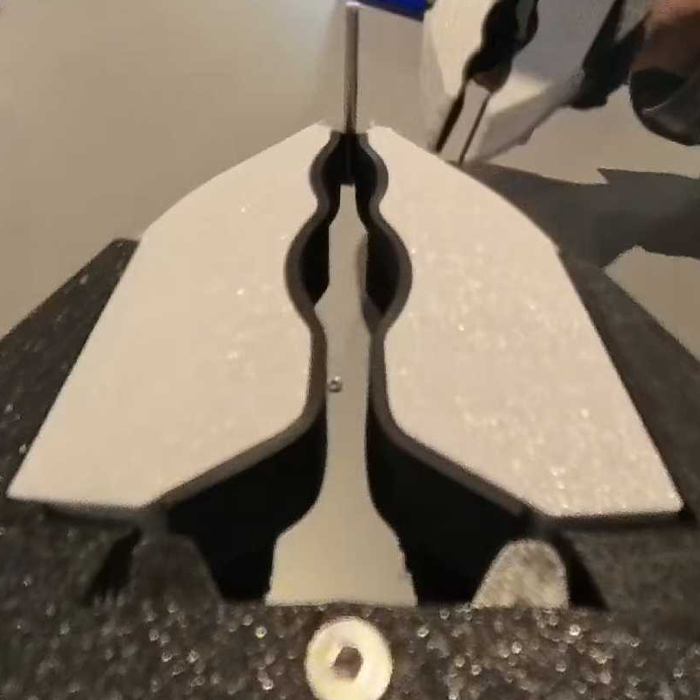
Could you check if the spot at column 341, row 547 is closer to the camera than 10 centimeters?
No.

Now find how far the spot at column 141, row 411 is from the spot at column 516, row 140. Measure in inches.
~8.4 inches.

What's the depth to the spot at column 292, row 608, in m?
~0.058 meters.

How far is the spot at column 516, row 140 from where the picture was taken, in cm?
~25.1 centimeters.

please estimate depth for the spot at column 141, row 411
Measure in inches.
~3.0 inches.

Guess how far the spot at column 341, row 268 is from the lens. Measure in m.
~0.321 meters.

